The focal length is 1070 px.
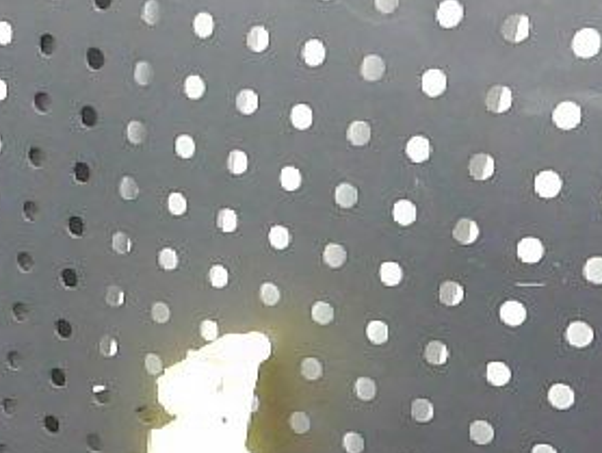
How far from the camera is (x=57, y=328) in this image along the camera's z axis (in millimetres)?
326

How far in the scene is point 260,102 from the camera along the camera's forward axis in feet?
0.93

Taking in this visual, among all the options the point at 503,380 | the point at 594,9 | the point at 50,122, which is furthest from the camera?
the point at 50,122

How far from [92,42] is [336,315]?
0.10 metres

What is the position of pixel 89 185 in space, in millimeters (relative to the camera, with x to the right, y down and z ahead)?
(-61, -12, 311)

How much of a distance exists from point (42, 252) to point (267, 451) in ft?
0.30

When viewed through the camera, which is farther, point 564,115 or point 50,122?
point 50,122

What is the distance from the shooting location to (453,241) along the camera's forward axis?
0.869ft

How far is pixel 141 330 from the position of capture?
1.021 ft

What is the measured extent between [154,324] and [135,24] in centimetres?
8.4

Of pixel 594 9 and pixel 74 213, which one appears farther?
pixel 74 213

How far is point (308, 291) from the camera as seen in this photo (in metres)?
0.28

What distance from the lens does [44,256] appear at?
322 millimetres

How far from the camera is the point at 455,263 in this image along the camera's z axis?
0.871 ft

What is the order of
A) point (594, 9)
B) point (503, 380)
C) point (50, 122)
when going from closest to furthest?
point (594, 9) < point (503, 380) < point (50, 122)

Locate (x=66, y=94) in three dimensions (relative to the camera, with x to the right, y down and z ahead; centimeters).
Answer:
(-6.7, -3.7, 30.9)

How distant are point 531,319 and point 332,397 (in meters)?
0.06

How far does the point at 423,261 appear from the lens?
10.59 inches

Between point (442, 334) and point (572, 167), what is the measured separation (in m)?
0.05

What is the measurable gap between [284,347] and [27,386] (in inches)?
3.71

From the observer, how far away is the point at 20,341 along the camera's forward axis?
333 mm

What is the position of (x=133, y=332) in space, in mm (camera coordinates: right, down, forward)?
(-49, 31, 313)
